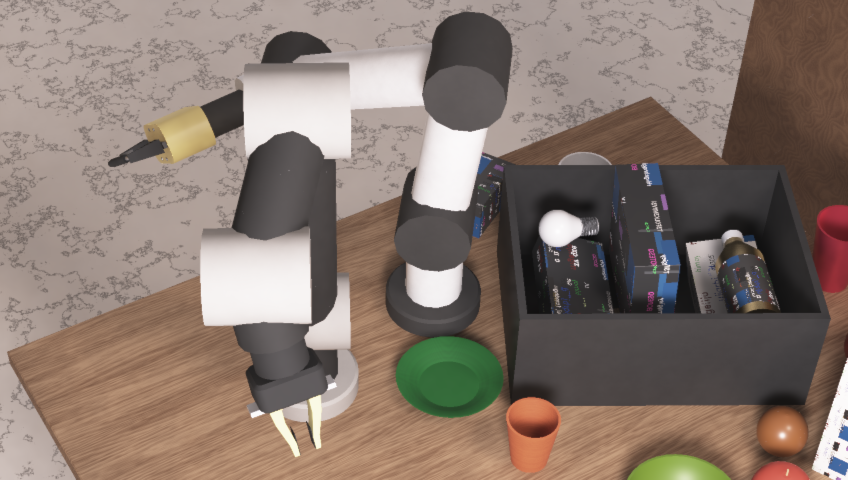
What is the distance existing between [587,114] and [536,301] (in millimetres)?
1741

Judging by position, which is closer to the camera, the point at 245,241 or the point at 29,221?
the point at 245,241

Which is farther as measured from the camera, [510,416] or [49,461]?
[49,461]

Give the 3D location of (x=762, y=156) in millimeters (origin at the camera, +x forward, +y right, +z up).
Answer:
(2727, 596, 147)

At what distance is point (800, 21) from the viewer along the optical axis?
8.245ft

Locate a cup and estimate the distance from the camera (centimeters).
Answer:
(832, 248), 219.0 centimeters

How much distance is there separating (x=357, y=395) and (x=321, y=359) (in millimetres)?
106

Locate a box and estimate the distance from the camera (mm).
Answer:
(571, 278), 2108 mm

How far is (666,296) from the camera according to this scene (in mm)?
2043

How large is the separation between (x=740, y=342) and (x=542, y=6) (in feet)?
7.724

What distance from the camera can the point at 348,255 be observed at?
2.286 m

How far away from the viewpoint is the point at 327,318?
6.402ft

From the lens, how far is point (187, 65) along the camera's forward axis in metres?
3.999

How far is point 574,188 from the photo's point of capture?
2205 mm

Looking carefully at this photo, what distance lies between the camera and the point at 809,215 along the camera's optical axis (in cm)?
267.2

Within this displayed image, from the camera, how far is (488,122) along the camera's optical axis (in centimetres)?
190.5

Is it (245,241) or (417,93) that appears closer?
(245,241)

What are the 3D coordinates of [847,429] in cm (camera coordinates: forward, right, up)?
(194.2, 53.1, -23.8)

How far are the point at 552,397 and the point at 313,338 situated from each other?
34.3cm
